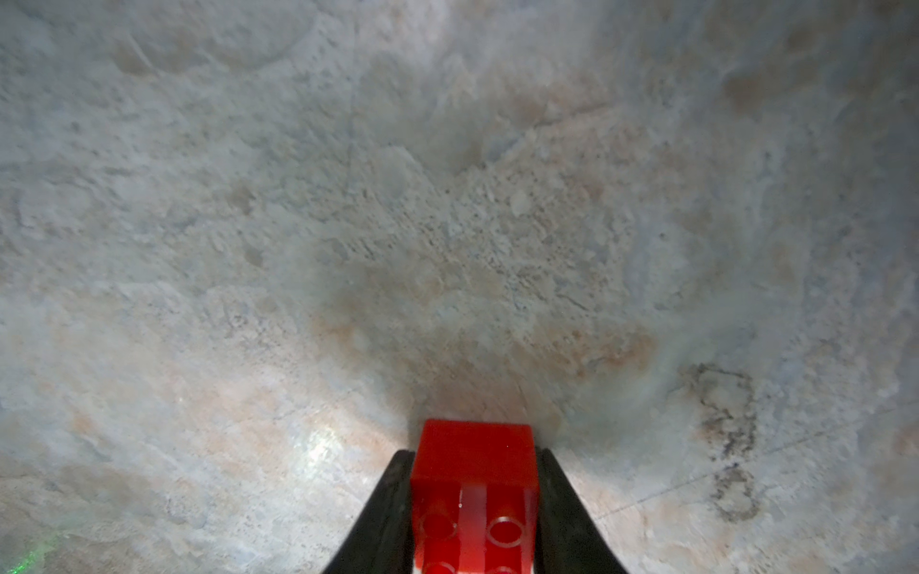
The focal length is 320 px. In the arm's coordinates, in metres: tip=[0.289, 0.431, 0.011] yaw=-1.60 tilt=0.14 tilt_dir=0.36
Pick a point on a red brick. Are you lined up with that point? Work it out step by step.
Red brick: at (475, 491)
Spot straight below the gripper: (470, 467)
Offset right in the image ≈ 0.002 m
Offset up in the image ≈ 0.009 m (measured parallel to the ground, though from here the point appears below the landing spot)
Image right, in the arm's axes = (cos(yaw), sin(yaw)) = (cos(-1.60), sin(-1.60)) = (-0.029, -1.000)
Image up, in the arm's axes = (-sin(yaw), cos(yaw)) = (1.000, -0.029)
Move = offset right · image right + offset up · image up = 0.002 · (-0.029, -1.000) + 0.009 · (1.000, -0.029) = (0.009, -0.002) m
New position = tip + move = (0.289, 0.431) + (0.009, -0.002) = (0.298, 0.429) m
Length of the move = √(0.009² + (-0.002)²) = 0.009 m
Lined up (within 0.02 m)? 0.009 < 0.02, so yes
